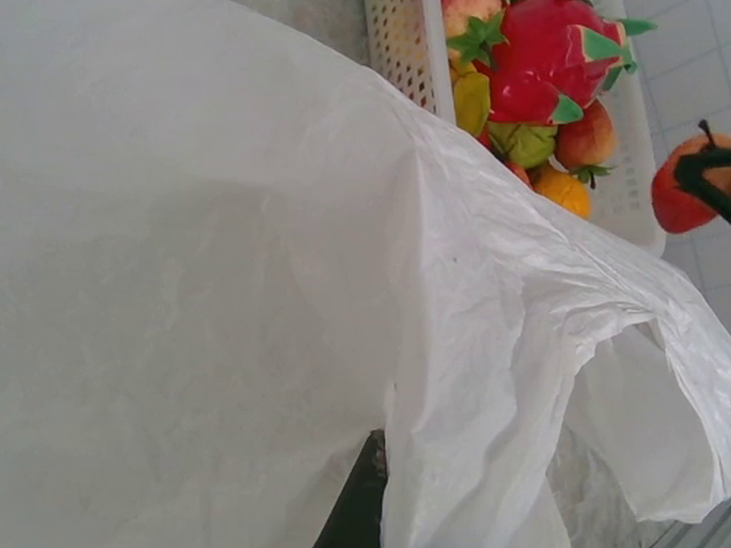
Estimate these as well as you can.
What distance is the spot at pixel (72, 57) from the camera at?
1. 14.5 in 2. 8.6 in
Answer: 2. 8.6 in
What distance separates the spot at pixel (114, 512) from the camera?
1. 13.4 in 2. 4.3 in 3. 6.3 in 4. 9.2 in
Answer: 4. 9.2 in
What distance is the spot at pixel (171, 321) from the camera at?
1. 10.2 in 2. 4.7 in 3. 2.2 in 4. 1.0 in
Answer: 1. 10.2 in
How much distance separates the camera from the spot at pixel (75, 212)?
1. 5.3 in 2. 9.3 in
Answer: 2. 9.3 in
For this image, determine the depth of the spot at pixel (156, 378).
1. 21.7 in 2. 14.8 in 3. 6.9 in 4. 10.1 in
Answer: 4. 10.1 in
